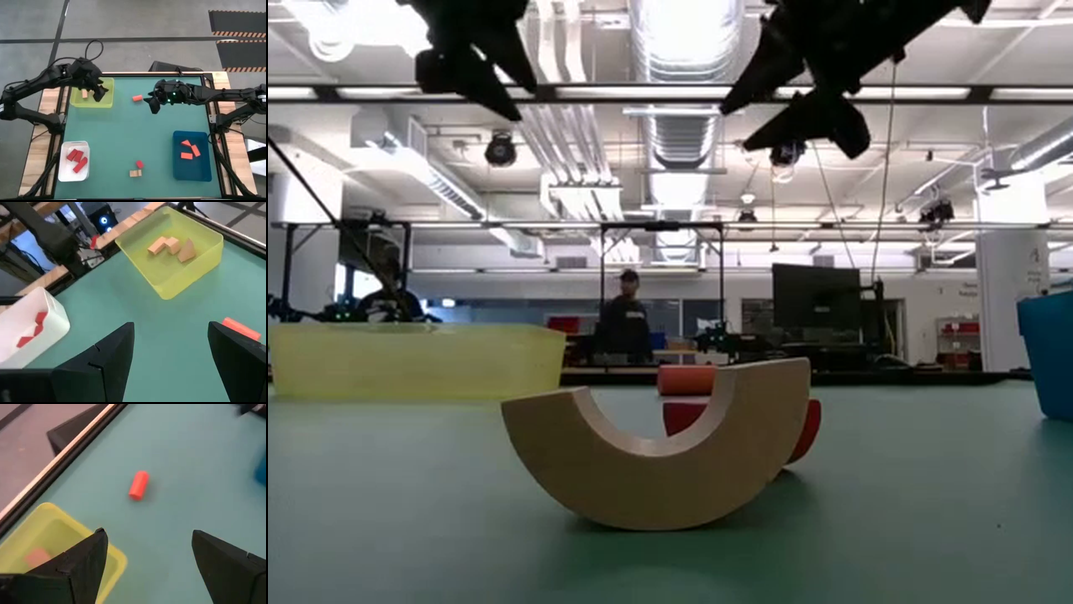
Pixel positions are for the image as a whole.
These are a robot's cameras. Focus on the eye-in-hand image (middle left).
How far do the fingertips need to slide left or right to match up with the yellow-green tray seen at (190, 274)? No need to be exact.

About 6 cm to the right, I think.

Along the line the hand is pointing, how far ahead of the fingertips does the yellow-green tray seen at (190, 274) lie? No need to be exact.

29 cm or so.

